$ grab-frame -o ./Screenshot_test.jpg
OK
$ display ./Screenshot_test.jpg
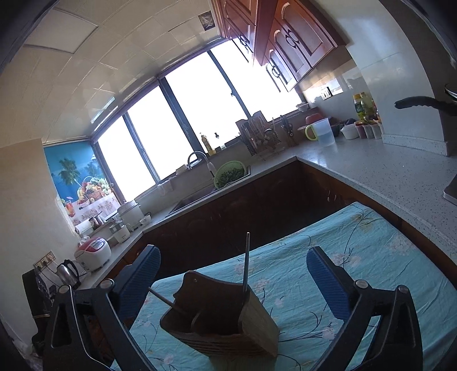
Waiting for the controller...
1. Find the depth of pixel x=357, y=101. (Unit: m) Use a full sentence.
Pixel x=357, y=101 lies at roughly 0.76 m from the camera.
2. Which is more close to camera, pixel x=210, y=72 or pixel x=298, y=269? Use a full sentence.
Of pixel x=210, y=72 and pixel x=298, y=269, the lower depth value goes to pixel x=298, y=269.
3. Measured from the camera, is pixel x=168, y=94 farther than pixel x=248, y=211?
yes
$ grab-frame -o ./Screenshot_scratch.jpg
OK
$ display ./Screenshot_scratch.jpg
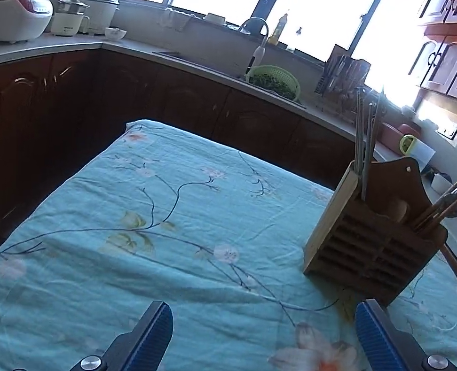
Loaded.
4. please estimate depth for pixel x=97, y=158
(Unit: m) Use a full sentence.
The depth at pixel x=97, y=158 is 0.42 m.
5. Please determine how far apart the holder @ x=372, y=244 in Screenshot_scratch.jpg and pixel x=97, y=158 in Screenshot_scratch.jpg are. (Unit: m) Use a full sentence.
Pixel x=97, y=158 in Screenshot_scratch.jpg lies at a distance from the holder @ x=372, y=244 in Screenshot_scratch.jpg of about 0.41 m.
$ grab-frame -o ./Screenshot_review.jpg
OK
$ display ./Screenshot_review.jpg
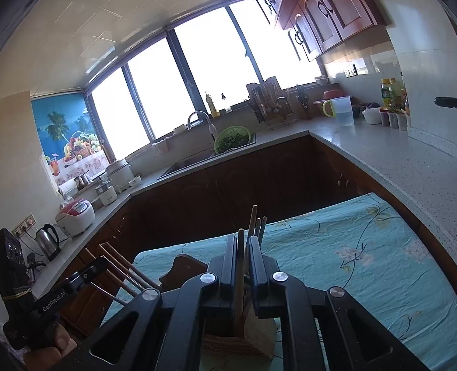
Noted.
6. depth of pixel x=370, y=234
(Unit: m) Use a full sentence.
The camera's distance to pixel x=370, y=234 comes out to 0.30 m.
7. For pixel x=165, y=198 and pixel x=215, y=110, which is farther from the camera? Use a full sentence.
Seen from the camera, of pixel x=165, y=198 and pixel x=215, y=110 the further one is pixel x=215, y=110.
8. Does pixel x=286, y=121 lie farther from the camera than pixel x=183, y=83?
no
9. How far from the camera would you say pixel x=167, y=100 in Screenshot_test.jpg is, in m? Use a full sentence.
The camera is separated from pixel x=167, y=100 in Screenshot_test.jpg by 1.74 m.
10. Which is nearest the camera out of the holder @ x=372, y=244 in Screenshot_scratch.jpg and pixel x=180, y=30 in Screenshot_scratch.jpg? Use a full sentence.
Between the holder @ x=372, y=244 in Screenshot_scratch.jpg and pixel x=180, y=30 in Screenshot_scratch.jpg, the lens is nearest to the holder @ x=372, y=244 in Screenshot_scratch.jpg.
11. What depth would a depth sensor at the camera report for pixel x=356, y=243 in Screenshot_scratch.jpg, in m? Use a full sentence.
The z-distance from the camera to pixel x=356, y=243 in Screenshot_scratch.jpg is 0.32 m.
